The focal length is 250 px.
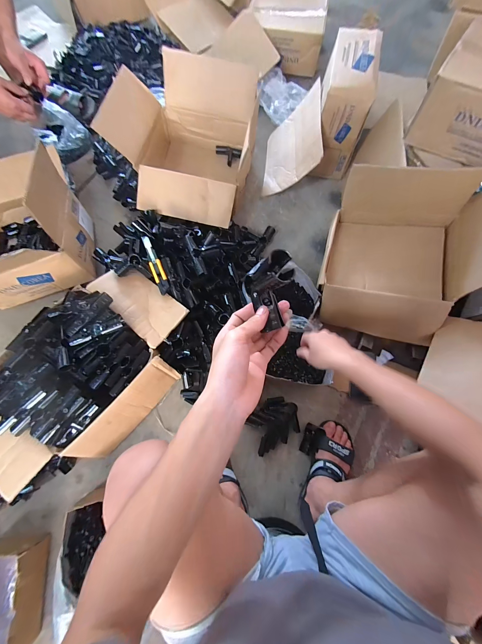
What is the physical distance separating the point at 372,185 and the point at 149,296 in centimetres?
71.9

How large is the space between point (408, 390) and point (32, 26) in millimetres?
2085

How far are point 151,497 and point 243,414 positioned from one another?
11.8 centimetres

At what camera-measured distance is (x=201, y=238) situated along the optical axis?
740 mm

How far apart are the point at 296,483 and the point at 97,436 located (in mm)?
535

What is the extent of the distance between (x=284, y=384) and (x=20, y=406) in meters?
0.649

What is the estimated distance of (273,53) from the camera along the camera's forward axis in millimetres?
968

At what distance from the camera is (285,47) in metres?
1.068

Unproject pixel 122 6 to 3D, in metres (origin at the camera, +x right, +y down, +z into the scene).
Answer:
(-0.558, -1.488, 1.161)

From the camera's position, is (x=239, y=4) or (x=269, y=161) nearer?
(x=269, y=161)

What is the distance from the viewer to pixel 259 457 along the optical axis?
69.2 centimetres

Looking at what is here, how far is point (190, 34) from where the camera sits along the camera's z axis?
1.216 m

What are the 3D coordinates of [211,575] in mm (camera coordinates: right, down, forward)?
(-38, 333, 322)

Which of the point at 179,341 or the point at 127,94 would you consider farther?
the point at 127,94

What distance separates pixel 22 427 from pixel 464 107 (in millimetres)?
1219

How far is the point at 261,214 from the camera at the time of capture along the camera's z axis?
92.9 cm

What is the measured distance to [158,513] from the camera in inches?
9.30

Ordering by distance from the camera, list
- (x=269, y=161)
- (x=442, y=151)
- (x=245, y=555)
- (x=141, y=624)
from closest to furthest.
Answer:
(x=141, y=624)
(x=245, y=555)
(x=442, y=151)
(x=269, y=161)

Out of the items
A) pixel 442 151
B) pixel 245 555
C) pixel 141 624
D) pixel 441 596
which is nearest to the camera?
pixel 141 624

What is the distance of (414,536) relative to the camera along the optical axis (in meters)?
0.345

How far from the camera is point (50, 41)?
1.154 m

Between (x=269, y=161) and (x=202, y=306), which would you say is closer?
(x=202, y=306)

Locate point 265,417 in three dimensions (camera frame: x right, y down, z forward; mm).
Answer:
(68, 271, 693)
